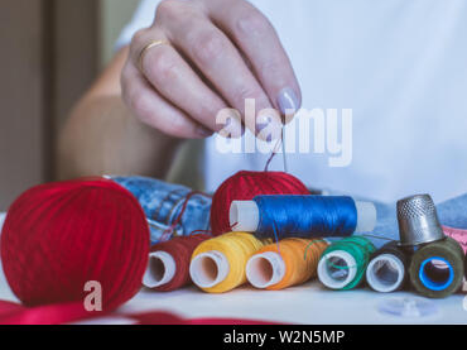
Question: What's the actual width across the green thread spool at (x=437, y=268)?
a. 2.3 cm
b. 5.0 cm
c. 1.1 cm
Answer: a

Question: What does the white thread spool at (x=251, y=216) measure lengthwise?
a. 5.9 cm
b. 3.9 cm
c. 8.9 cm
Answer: a

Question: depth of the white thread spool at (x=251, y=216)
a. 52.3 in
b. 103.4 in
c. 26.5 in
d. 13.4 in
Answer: d

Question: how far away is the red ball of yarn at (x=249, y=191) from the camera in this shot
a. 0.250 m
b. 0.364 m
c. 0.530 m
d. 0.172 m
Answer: b

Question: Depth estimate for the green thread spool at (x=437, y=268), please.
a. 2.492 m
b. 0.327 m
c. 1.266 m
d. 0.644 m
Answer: b

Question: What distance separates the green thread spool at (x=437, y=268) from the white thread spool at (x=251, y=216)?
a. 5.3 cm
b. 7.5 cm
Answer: b

